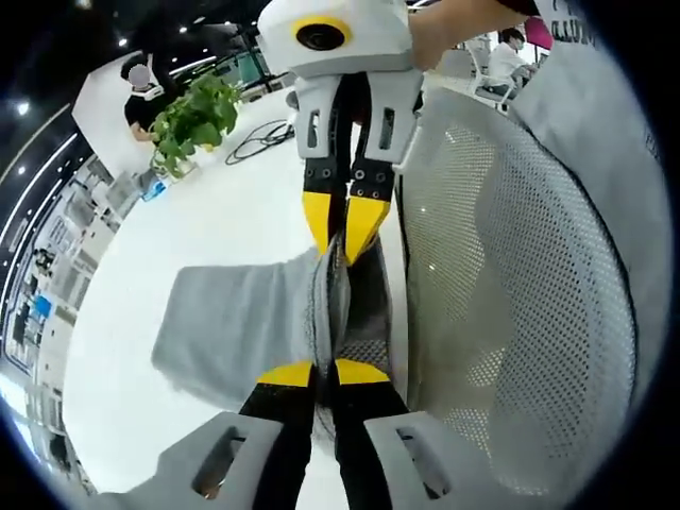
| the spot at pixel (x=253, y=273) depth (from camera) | 300 mm |
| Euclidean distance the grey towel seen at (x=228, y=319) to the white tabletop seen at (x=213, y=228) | 218 mm |
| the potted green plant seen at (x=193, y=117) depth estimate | 483 mm |
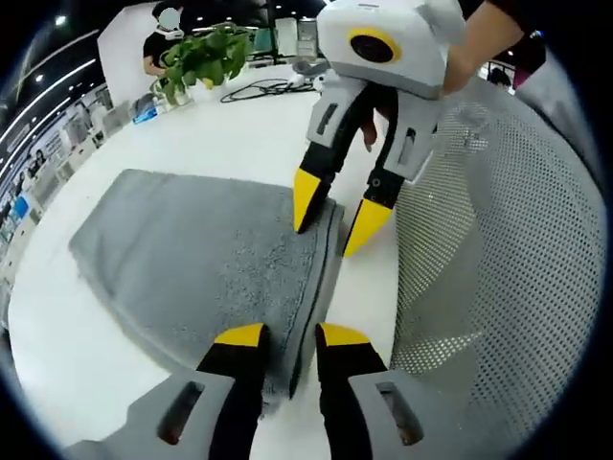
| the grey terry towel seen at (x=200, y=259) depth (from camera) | 152 mm |
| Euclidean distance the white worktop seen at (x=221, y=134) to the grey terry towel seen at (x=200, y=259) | 275 mm |
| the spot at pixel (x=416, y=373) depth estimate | 93 mm |
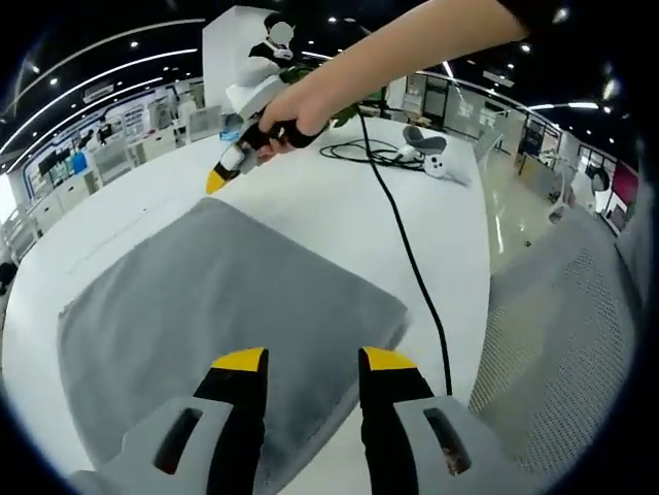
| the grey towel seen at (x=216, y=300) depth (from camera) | 201 mm |
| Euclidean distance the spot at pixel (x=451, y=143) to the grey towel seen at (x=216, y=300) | 1312 mm |
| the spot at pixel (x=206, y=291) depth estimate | 209 mm |
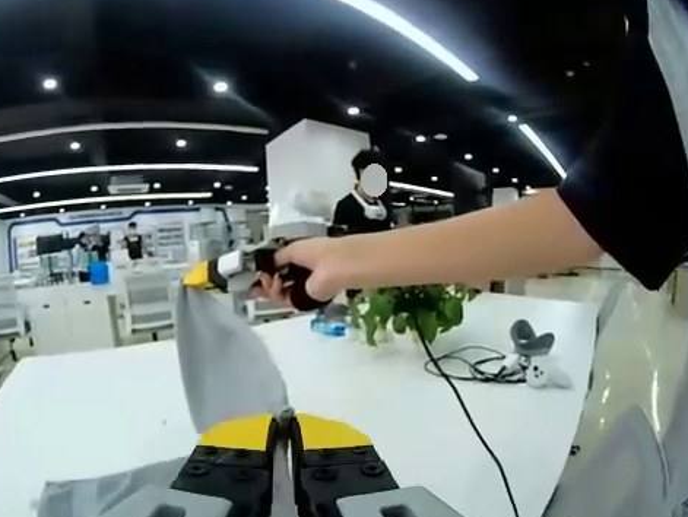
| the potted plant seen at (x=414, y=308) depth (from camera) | 865 mm |
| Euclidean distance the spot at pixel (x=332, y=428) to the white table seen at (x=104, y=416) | 674 mm |
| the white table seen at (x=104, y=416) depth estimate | 447 mm |
